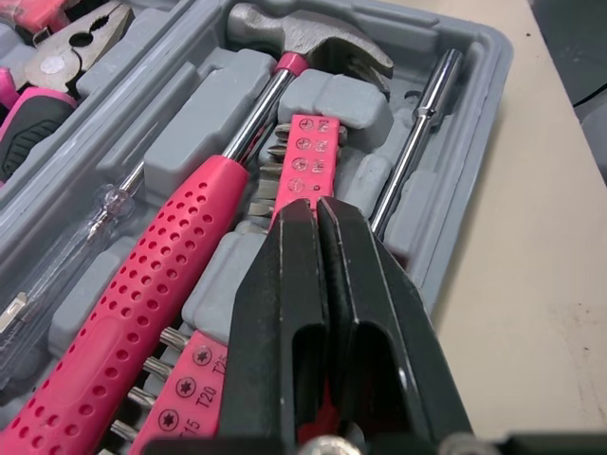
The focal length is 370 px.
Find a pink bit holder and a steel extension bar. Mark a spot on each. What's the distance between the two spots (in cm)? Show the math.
Pink bit holder: pixel (309, 157), depth: about 11.9 cm
Steel extension bar: pixel (418, 142), depth: about 12.8 cm
Offset in the image plane: about 3.9 cm
Depth offset = 12.8 - 11.9 = 0.9 cm
Straight-line distance = sqrt(offset in the image plane^2 + depth offset^2) = sqrt(3.9^2 + 0.9^2) = 4.0 cm
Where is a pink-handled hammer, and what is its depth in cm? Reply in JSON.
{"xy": [161, 276], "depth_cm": 10.5}
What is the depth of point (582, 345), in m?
0.106
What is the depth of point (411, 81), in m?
0.154
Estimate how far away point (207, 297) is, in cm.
10.3
